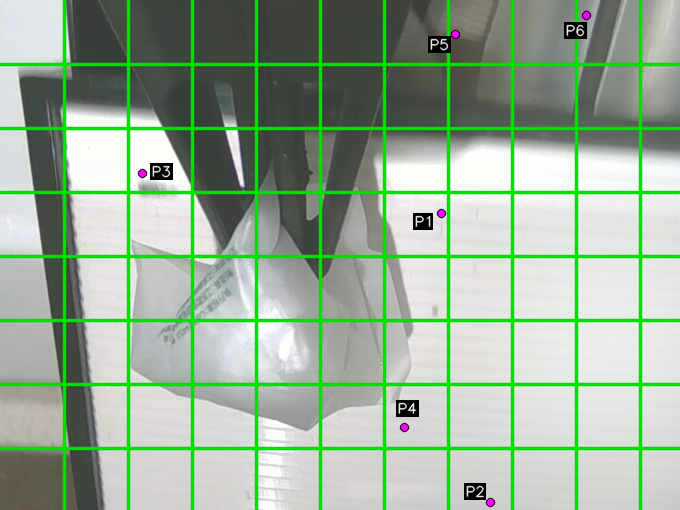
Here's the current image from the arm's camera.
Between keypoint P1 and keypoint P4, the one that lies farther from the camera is keypoint P4.
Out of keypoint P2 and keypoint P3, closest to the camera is keypoint P3.
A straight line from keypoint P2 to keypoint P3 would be 16.5cm long.
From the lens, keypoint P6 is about 16.8cm away.
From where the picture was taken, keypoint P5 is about 18.3cm away.
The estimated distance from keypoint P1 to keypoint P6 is 7.0cm.
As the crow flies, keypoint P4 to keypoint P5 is 12.9cm.
